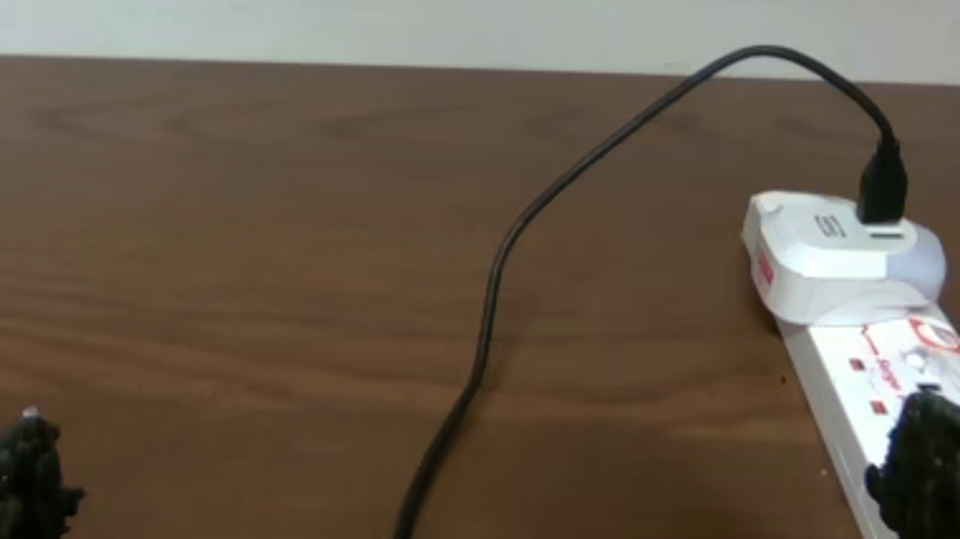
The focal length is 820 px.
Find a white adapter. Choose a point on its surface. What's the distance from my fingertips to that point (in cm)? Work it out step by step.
Where the fingertips would meet: at (452, 490), depth ≈ 9.5 cm
White adapter: at (850, 273), depth ≈ 31.6 cm
Ahead = object depth - fingertip depth = 31.6 - 9.5 = 22.1 cm
Right of the fingertips ≈ 15.4 cm
Down from the fingertips ≈ -0.3 cm
Total distance = sqrt(ahead^2 + right^2 + down^2) = sqrt(22.1^2 + 15.4^2 + (-0.3)^2) = 26.9 cm
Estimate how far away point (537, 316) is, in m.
0.370
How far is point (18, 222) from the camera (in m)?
0.438
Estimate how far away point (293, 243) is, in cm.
42.1
